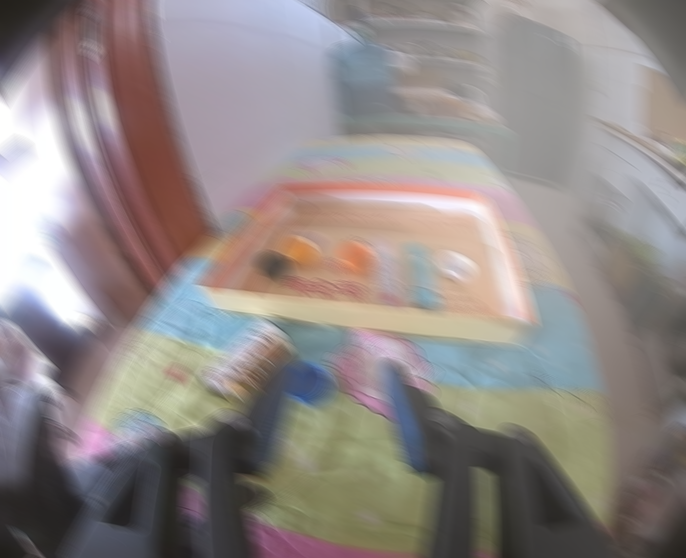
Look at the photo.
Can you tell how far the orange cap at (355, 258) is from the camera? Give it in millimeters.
276
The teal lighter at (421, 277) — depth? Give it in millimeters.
235
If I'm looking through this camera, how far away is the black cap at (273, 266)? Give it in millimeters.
275
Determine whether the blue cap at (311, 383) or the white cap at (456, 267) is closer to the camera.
blue cap
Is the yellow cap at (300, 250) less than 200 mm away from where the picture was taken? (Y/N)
N
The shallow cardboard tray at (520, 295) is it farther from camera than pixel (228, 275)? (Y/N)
N
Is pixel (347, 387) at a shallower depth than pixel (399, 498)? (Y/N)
N
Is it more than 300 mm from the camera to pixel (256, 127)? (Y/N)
Y
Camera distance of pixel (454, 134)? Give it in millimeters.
1565
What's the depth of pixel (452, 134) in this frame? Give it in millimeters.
1568
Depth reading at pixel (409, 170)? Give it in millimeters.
464
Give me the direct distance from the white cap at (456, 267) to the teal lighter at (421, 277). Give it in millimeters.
50
